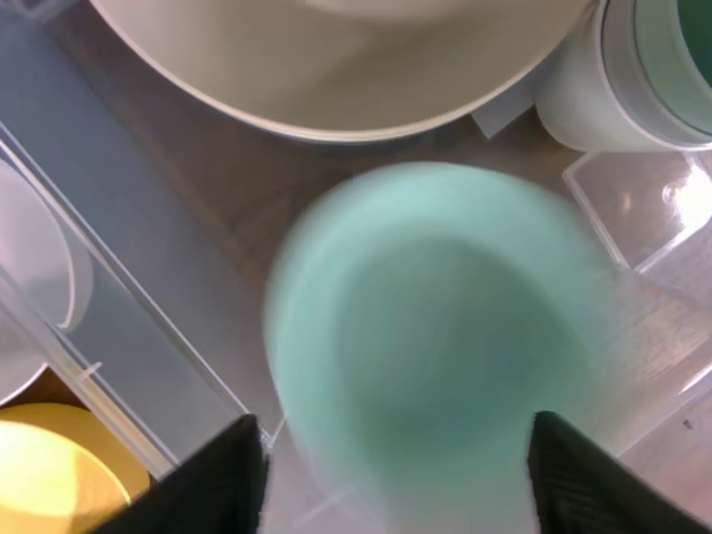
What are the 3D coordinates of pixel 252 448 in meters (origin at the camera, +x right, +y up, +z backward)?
(-0.019, -0.033, -0.090)

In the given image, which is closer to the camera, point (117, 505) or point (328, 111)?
point (328, 111)

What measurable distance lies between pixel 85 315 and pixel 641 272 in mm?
302

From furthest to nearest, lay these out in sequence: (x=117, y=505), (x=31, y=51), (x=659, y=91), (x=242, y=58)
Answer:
(x=117, y=505) → (x=31, y=51) → (x=242, y=58) → (x=659, y=91)

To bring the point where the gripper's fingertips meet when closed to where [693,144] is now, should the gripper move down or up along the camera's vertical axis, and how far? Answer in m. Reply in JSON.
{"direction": "up", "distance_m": 0.076}

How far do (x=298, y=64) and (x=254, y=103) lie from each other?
38mm

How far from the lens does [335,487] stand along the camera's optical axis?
0.272 meters

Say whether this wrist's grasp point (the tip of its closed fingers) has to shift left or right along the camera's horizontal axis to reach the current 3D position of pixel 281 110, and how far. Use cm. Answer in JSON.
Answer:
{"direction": "left", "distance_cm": 3.6}

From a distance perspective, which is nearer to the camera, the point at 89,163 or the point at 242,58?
the point at 242,58

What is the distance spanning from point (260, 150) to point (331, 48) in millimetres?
64

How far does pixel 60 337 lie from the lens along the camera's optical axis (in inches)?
10.07

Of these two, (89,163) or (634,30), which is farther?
(89,163)

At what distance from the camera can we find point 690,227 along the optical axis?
0.860 feet

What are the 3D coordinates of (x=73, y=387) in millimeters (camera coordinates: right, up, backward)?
(-144, -62, -259)

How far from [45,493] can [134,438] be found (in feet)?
0.170

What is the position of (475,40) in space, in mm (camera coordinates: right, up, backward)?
(50, 94, -195)

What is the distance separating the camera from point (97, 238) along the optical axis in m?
0.250

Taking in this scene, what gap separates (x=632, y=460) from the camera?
10.99 inches

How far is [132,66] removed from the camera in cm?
24.0

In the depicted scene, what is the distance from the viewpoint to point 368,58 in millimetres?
208

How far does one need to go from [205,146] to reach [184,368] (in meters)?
0.115

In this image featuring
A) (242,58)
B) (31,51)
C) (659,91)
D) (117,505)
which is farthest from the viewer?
(117,505)

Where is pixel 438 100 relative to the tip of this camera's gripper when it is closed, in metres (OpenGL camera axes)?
(0.023, 0.097, -0.086)

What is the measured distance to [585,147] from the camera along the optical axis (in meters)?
0.226

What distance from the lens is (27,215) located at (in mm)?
246

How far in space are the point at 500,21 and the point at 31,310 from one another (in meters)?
0.259

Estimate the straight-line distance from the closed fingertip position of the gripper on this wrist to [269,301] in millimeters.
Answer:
166
